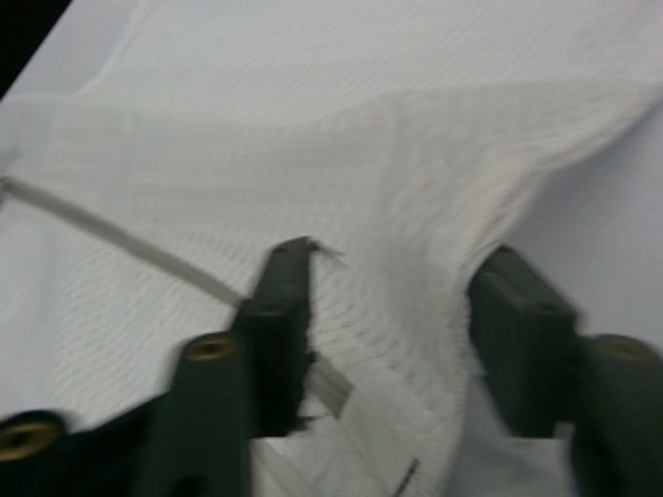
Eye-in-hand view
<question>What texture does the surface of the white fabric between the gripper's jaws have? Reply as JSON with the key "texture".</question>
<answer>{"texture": "woven or ribbed"}</answer>
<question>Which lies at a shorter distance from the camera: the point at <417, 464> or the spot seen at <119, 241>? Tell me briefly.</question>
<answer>The point at <417, 464>, I think.</answer>
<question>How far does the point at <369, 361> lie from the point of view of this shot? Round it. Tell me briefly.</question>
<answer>Roughly 6 in.</answer>
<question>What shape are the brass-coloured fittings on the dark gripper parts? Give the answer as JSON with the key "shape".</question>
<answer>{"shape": "round"}</answer>
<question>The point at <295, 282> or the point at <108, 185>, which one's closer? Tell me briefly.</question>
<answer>The closer one is the point at <295, 282>.</answer>
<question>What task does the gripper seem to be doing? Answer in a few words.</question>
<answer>Handling a piece of white fabric</answer>
